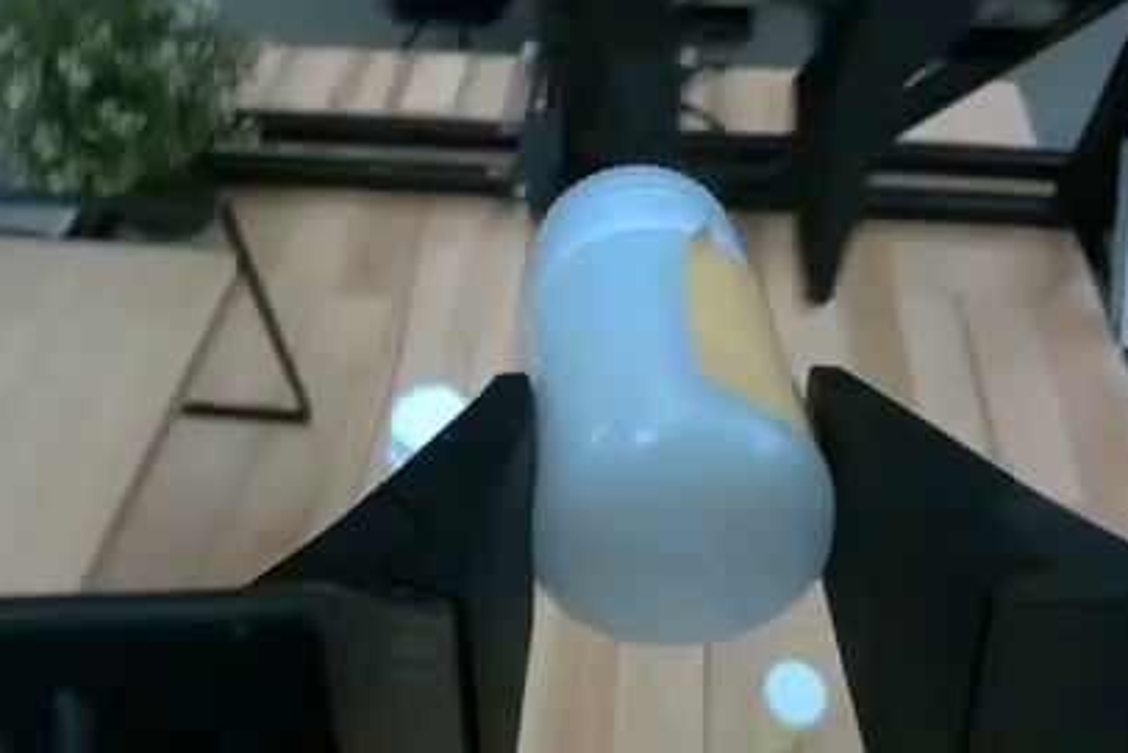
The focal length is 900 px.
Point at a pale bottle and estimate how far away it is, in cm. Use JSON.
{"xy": [670, 407], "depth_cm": 8.6}
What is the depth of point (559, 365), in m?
0.101
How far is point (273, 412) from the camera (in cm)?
56.8
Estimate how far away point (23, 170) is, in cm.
52.7
